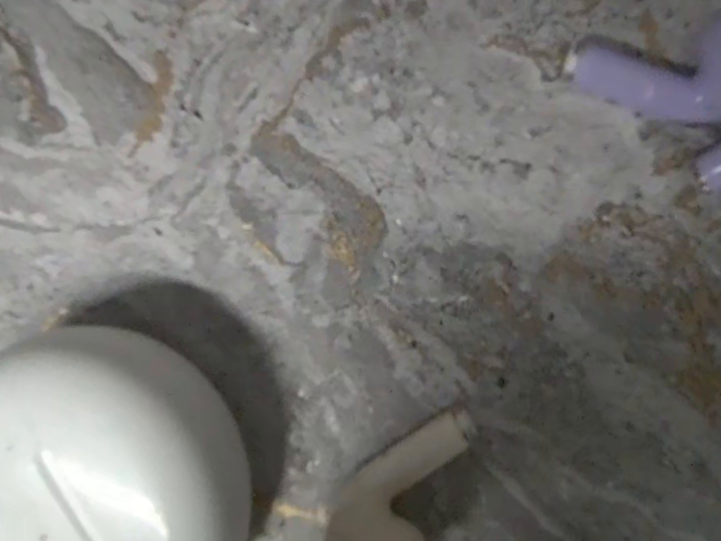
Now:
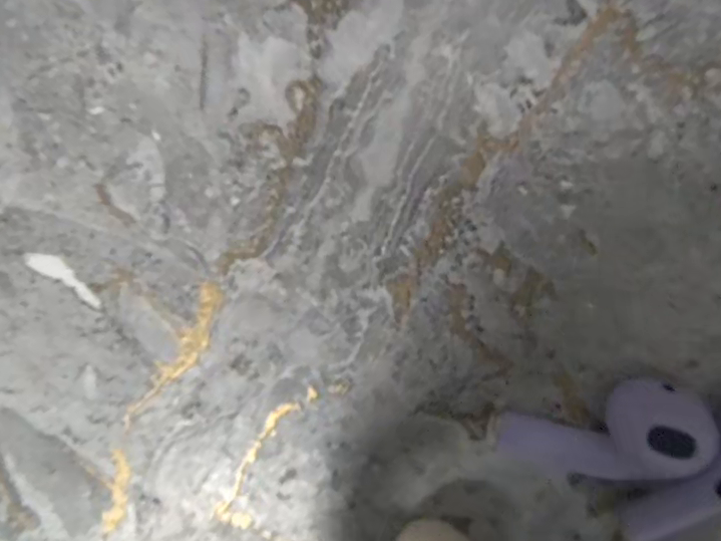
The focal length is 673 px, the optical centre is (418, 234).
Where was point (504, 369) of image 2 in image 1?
[589, 8]
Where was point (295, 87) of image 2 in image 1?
out of view
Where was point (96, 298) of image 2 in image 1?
out of view
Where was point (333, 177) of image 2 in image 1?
out of view
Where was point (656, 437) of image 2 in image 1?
out of view
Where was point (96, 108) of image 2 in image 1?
out of view
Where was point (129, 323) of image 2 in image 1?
out of view
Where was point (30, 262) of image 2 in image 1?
out of view
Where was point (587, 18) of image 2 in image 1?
out of view
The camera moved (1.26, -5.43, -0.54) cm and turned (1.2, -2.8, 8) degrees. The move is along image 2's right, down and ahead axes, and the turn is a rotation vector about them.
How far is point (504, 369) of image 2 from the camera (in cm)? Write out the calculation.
Same point in image 1: (589, 8)
Lens distortion: small, but non-square pixels can throw off triangulation
Depth: about 10.8 cm
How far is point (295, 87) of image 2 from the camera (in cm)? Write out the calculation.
Same point in image 1: out of view, so can't triangulate
Depth: about 10.9 cm
